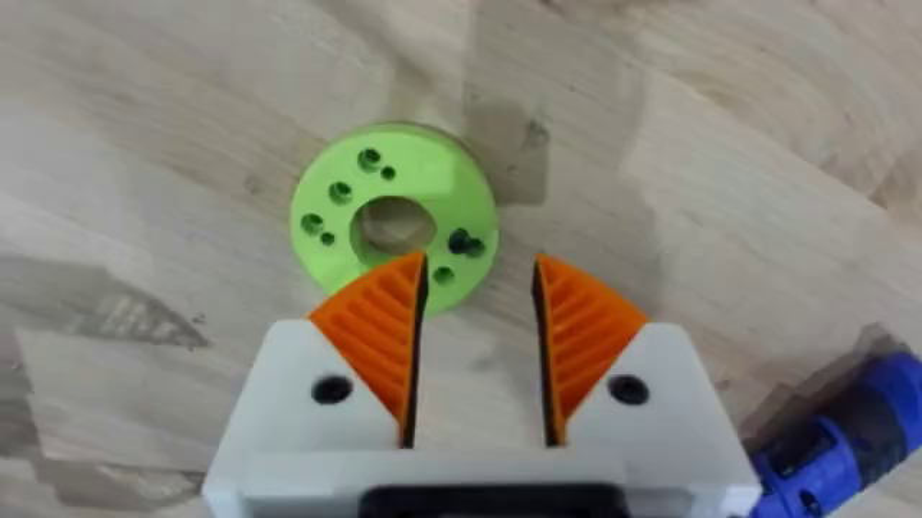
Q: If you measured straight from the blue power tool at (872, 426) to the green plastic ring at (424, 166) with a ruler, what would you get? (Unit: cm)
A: Around 25.2 centimetres
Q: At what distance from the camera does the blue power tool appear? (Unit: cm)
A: Around 25.8 centimetres
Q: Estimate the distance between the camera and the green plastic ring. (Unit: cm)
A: Around 20.9 centimetres
